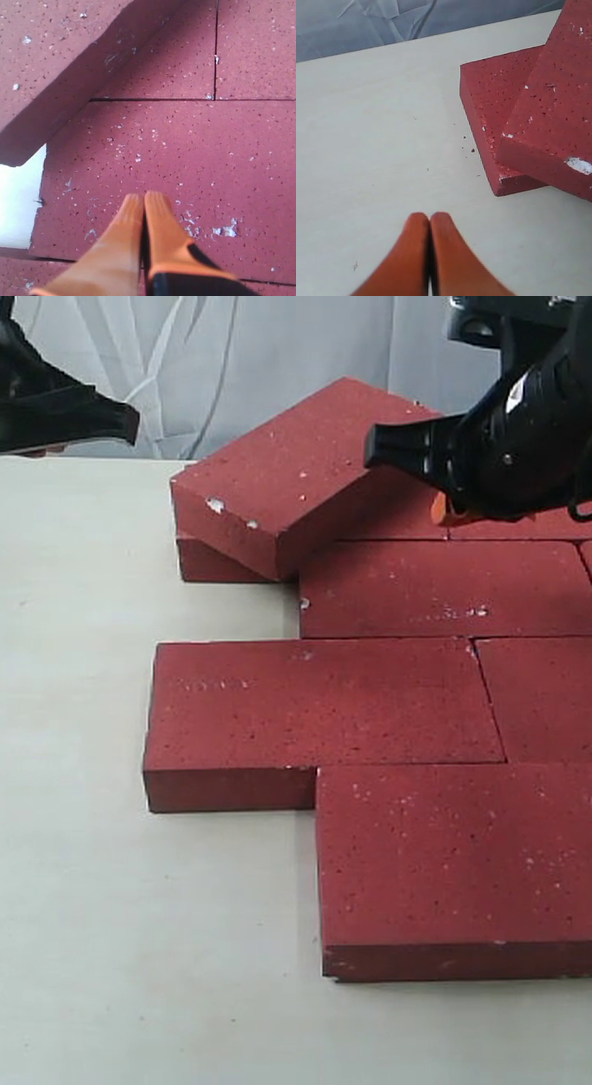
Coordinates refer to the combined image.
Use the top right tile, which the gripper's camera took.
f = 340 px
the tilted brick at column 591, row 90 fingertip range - 17.8cm
